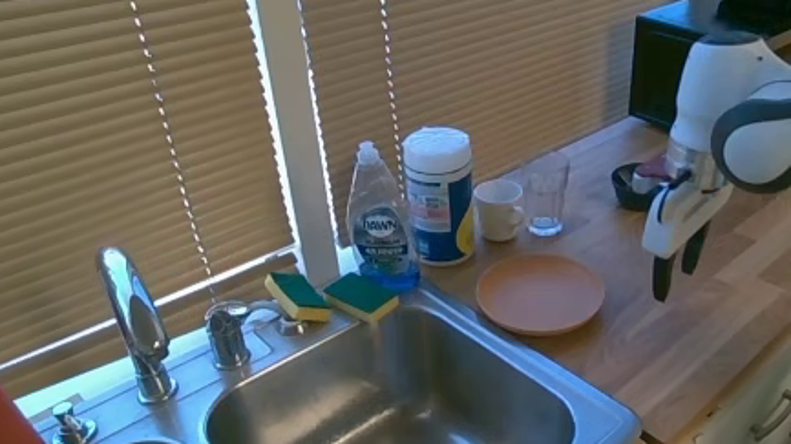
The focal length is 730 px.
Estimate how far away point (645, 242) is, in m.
0.896
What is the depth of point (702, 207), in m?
0.938
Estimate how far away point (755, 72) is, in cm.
81.8
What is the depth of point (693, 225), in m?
0.935
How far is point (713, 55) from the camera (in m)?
0.819
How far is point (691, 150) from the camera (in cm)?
87.3
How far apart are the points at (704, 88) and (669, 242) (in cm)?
18.6
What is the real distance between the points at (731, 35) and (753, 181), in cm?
19.0
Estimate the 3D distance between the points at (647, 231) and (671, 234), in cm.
2.8
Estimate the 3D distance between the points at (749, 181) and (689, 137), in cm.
13.1
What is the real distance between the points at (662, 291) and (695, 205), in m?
0.129
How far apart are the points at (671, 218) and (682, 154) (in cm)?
8.1
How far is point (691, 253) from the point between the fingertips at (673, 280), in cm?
4.9
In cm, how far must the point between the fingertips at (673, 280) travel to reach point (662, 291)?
5.0
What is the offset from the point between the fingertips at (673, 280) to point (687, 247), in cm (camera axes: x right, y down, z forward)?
2.4, -4.5, 1.3
